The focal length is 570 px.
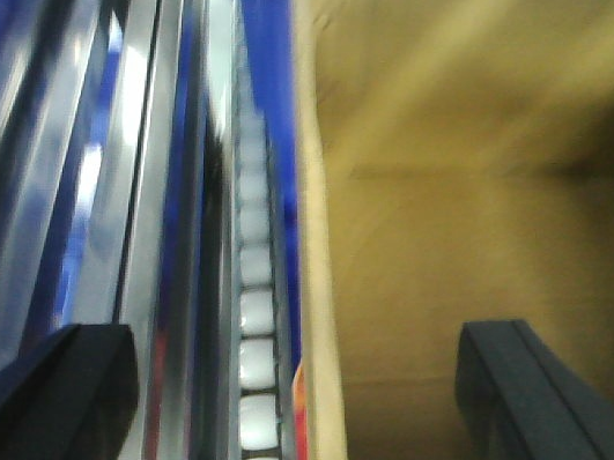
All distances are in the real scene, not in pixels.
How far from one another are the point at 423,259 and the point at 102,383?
12.49 inches

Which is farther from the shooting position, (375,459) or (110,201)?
(110,201)

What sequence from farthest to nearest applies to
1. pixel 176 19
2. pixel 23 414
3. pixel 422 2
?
pixel 176 19
pixel 422 2
pixel 23 414

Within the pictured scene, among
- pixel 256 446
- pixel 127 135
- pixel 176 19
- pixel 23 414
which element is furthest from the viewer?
pixel 176 19

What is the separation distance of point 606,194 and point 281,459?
0.978ft

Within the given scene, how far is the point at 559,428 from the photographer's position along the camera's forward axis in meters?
0.082

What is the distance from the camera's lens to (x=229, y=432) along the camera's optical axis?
1.160 feet

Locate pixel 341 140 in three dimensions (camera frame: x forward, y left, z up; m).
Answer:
(0.380, -0.023, 0.060)

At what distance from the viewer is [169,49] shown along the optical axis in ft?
1.716

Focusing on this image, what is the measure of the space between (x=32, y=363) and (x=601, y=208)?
1.391 feet

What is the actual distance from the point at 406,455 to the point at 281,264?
16.6 centimetres

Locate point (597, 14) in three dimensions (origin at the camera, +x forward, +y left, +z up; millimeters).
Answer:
(299, -152, 113)

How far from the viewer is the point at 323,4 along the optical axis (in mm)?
263

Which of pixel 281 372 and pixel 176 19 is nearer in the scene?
pixel 281 372

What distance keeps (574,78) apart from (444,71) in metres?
0.081

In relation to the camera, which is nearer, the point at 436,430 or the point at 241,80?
the point at 436,430

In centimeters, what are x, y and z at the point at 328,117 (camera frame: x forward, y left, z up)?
(35.7, -1.4, 7.1)

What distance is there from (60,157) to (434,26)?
307 mm

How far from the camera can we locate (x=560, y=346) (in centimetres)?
36.2

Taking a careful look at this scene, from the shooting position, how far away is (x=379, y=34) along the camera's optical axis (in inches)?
11.61

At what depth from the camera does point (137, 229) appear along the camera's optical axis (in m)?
0.401

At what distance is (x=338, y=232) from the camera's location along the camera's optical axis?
1.307ft

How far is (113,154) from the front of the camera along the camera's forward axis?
0.442 m
